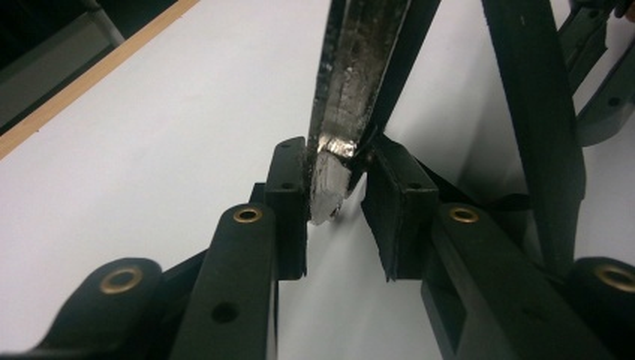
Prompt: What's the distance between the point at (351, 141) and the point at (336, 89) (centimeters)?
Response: 1.6

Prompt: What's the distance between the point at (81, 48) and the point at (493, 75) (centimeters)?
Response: 186.7

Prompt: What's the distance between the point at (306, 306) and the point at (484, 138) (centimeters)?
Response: 12.8

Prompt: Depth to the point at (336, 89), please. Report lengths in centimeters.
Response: 7.8

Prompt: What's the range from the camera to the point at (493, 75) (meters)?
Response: 0.205

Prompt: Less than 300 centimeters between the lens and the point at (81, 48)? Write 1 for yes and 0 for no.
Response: 1

